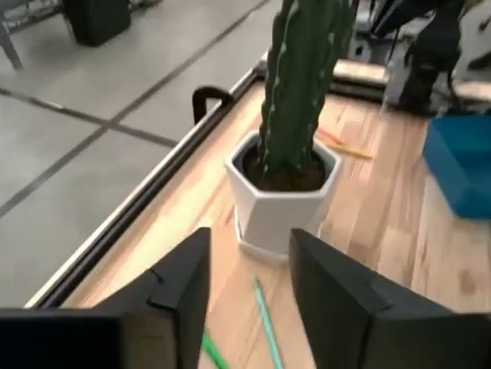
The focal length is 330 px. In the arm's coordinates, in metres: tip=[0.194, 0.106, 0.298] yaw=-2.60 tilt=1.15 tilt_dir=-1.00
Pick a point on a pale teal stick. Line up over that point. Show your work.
Pale teal stick: pixel (274, 342)
Where the gripper would land: below the image
Error right in the image: about 0.024 m
Error up in the image: about 0.088 m
Image right, in the arm's axes = (cos(yaw), sin(yaw)) = (cos(-2.60), sin(-2.60)) = (-0.857, -0.516)
Image up, in the arm's axes = (-sin(yaw), cos(yaw)) = (0.516, -0.857)
Move = error right * image right + error up * image up = 0.024 * (-0.857, -0.516) + 0.088 * (0.516, -0.857) = (0.025, -0.088) m
Target = tip + move = (0.194, 0.106) + (0.025, -0.088) = (0.219, 0.018) m
Length of the move = sqrt(0.025^2 + (-0.088)^2) = 0.091 m
Lined up already (within 0.02 m)? 0.091 >= 0.02, so no
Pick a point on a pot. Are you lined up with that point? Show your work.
Pot: pixel (271, 213)
Where the gripper would land: below the image
Error right in the image: about 0.029 m
Error up in the image: about 0.193 m
Image right, in the arm's axes = (cos(yaw), sin(yaw)) = (cos(-2.60), sin(-2.60)) = (-0.857, -0.516)
Image up, in the arm's axes = (-sin(yaw), cos(yaw)) = (0.516, -0.857)
Move = error right * image right + error up * image up = 0.029 * (-0.857, -0.516) + 0.193 * (0.516, -0.857) = (0.075, -0.180) m
Target = tip + move = (0.194, 0.106) + (0.075, -0.180) = (0.269, -0.074) m
Length of the move = sqrt(0.075^2 + (-0.180)^2) = 0.195 m
Lined up (within 0.02 m)? 0.195 >= 0.02, so no
